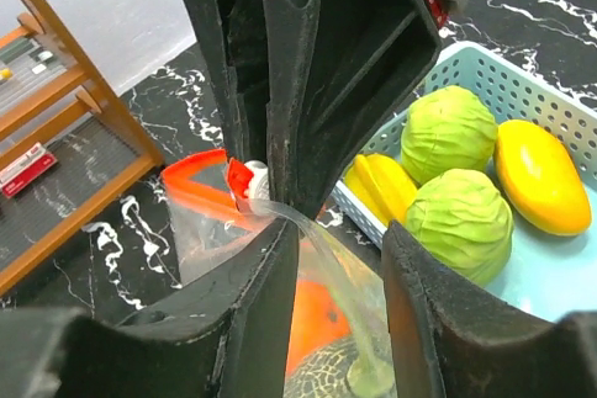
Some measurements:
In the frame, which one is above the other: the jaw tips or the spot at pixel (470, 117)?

The spot at pixel (470, 117).

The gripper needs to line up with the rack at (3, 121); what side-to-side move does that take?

30.2 cm to the left.

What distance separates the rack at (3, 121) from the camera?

Approx. 42.3 cm.

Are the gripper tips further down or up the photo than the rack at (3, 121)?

Down.

